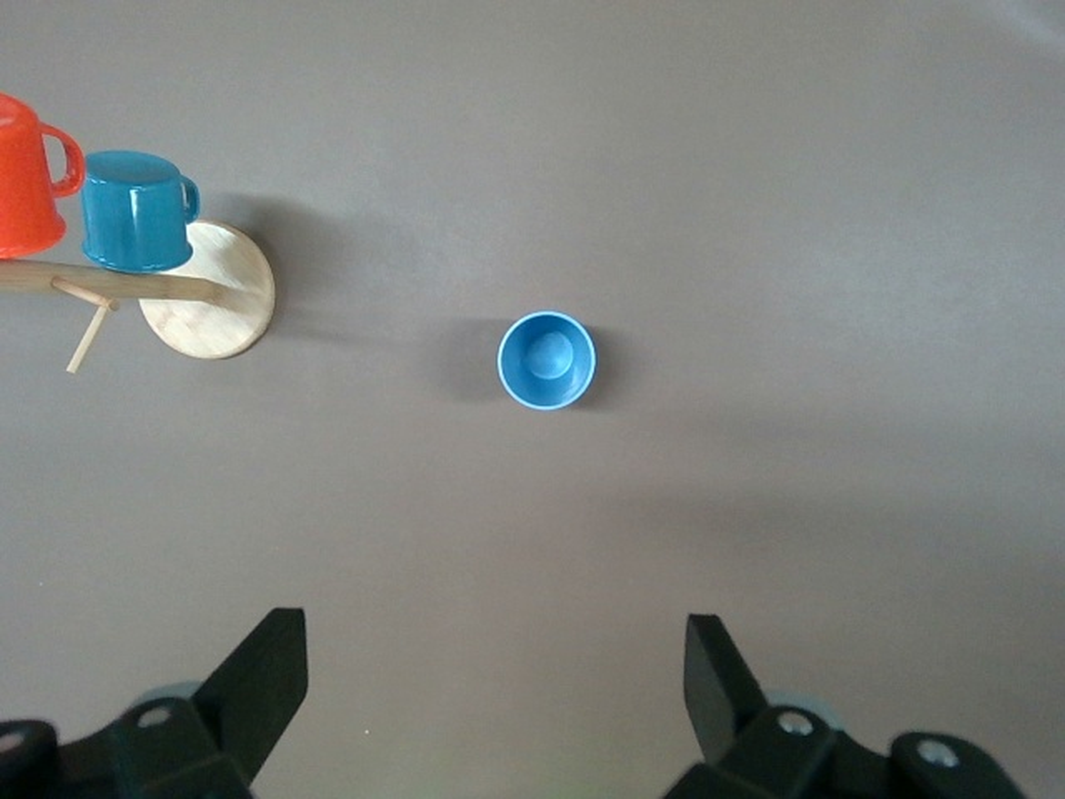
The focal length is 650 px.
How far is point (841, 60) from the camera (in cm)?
57.9
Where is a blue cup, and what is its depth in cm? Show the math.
Location: (138, 203)
Opposite edges: (140, 153), (140, 272)
Apparent size = 272 − 153 = 119 px
Physical size ≈ 8.9 cm
Depth = focal length × physical size / apparent size = 650 × 8.9 / 119 = 48.6 cm
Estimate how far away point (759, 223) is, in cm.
60.2
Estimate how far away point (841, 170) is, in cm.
59.2
